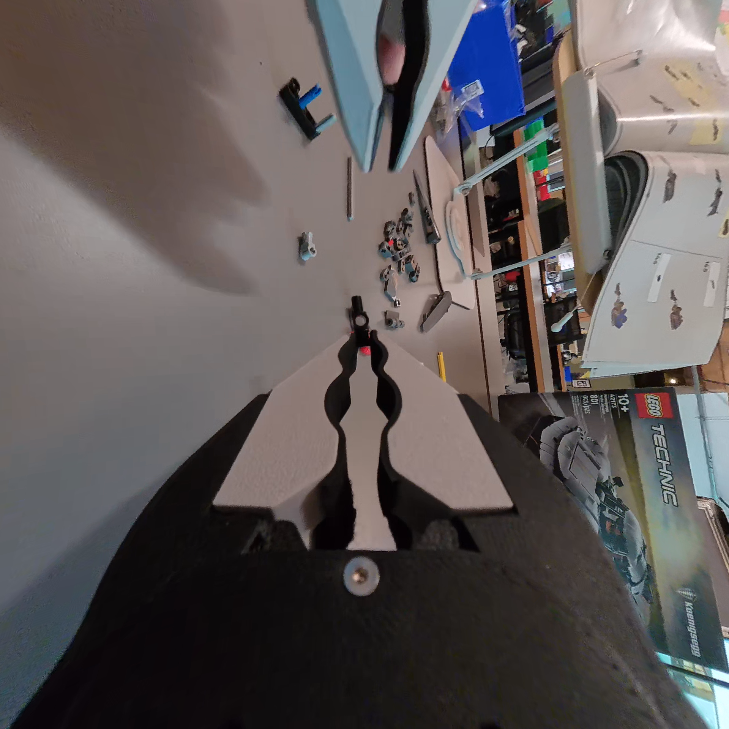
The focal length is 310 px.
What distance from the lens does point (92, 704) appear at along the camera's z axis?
3.7cm

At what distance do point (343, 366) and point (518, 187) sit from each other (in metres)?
2.061

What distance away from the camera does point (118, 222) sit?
0.380ft

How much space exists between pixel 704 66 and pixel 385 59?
19.73 inches

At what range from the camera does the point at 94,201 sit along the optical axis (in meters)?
0.110

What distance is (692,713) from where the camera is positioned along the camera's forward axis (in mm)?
40

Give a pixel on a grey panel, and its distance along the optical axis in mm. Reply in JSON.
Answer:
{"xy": [436, 311], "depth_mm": 360}

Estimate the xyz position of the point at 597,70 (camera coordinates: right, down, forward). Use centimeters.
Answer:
(25.6, -32.3, 33.6)

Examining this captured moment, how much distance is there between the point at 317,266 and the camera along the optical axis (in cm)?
20.7

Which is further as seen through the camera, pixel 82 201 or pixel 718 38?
pixel 718 38

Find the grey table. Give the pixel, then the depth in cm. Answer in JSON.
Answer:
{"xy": [158, 276], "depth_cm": 12.5}

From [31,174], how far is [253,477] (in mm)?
122

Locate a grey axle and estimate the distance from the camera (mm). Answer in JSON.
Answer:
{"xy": [349, 189], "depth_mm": 245}

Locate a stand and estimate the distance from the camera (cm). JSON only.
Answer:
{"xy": [589, 175], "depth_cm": 33.2}

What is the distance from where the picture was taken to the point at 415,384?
9.9cm

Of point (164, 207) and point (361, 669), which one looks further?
point (164, 207)

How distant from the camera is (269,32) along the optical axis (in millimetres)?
191

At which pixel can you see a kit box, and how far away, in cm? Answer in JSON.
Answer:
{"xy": [631, 493], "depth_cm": 48.7}

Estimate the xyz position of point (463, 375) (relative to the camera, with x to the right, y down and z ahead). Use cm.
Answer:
(14.5, 1.6, 45.0)

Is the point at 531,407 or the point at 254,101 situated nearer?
the point at 254,101

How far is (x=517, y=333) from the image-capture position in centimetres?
318.4

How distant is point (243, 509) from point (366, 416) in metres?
0.176

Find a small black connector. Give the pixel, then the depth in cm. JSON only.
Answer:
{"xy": [358, 317], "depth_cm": 14.3}
